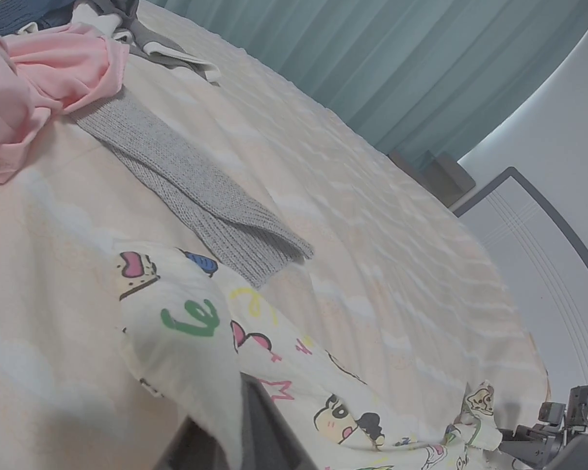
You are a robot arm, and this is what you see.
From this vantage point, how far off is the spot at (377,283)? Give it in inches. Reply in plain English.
Approximately 10.8 inches.

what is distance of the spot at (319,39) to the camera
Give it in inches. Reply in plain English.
Estimated at 39.1 inches.

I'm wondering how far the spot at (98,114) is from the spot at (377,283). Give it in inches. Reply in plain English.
It comes to 12.2 inches.

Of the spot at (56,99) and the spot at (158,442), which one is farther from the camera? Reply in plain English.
The spot at (56,99) is the farther one.

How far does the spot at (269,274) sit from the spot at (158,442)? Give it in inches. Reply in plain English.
About 4.9 inches, straight-line.

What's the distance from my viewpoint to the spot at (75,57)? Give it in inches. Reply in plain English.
Depth: 4.6 inches.

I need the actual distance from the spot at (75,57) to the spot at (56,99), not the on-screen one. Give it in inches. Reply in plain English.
roughly 1.4 inches

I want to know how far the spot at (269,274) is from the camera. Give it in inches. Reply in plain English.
The camera is 6.9 inches from the spot at (269,274).

